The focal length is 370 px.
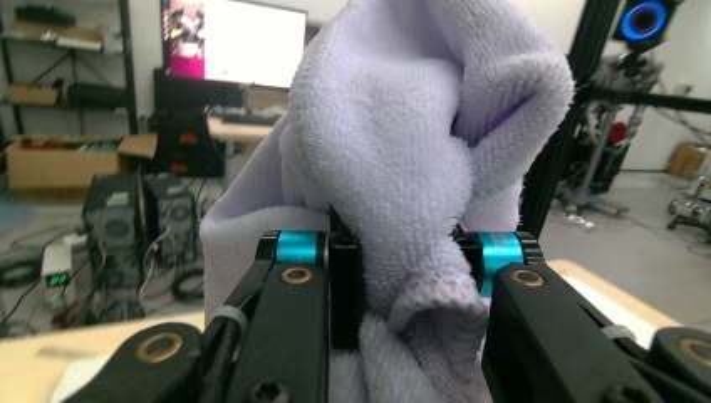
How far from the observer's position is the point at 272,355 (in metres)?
0.053

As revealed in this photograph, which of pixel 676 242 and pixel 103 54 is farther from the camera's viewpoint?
pixel 676 242

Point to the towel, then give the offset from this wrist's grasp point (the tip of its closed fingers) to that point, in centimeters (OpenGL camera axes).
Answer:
(420,143), offset (0.5, 2.0, 3.3)

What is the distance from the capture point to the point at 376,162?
3.17 inches

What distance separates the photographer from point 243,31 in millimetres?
1691

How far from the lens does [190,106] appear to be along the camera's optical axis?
249.8 centimetres

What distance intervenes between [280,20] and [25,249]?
5.280 feet

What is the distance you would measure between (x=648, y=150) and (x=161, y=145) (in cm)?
541.0

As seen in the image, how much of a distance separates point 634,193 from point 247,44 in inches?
167.58

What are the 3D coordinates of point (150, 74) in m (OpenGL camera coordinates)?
(-1.482, 0.912, -2.603)

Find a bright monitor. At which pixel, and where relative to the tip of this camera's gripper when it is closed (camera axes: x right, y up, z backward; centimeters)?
[233,42], offset (-58.1, 75.0, -158.5)

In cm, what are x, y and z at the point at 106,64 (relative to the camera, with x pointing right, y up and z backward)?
(-174.3, 95.5, -252.2)

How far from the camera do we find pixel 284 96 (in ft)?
6.317

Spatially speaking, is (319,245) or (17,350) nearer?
(319,245)

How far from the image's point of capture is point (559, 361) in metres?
0.052

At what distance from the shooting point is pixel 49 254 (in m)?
1.383

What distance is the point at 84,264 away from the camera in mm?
1425

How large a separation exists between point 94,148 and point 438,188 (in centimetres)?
286.4

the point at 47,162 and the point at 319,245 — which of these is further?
the point at 47,162
